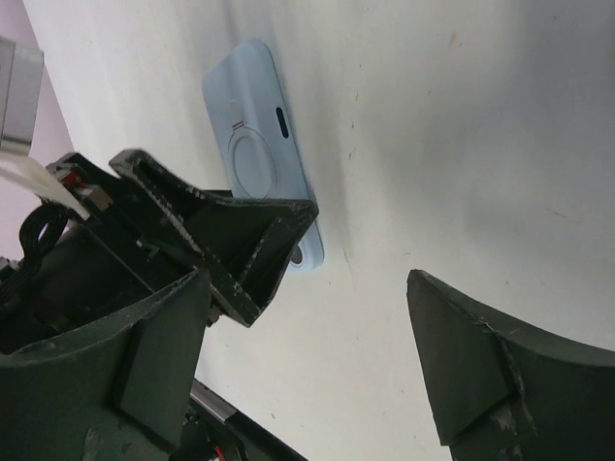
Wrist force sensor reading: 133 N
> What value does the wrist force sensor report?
133 N
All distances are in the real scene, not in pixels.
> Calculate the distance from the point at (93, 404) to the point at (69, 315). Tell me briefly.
Straight line: 0.123m.
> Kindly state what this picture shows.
The picture shows a black mechanical gripper over a light blue, rounded rectangular object on a pale surface, with two dark gripper fingers in the foreground.
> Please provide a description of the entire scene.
A light blue, flat object with rounded corners and a circular ring mark lies on a pale, lightly marked surface. A black mechanical gripper reaches in from the left and partly covers the object. Two dark gripper fingers are visible at the lower left and lower right of the view.
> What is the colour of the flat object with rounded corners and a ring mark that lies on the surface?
The object is light blue.
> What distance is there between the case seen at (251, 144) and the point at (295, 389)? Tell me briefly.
approx 0.222m
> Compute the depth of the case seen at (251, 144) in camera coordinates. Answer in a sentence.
The depth is 0.264m.
